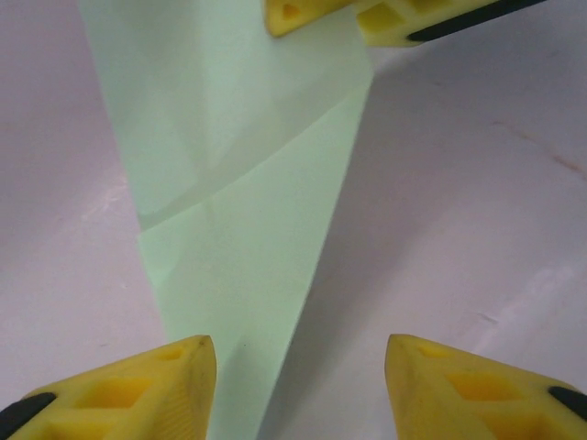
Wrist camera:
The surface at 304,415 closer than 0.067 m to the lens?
No.
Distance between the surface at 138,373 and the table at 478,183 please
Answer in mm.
About 118 mm.
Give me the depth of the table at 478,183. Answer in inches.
About 4.9 in.
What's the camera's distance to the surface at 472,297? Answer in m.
About 0.121 m.
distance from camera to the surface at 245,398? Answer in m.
About 0.124 m.
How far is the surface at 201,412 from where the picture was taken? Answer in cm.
About 8.3 cm.
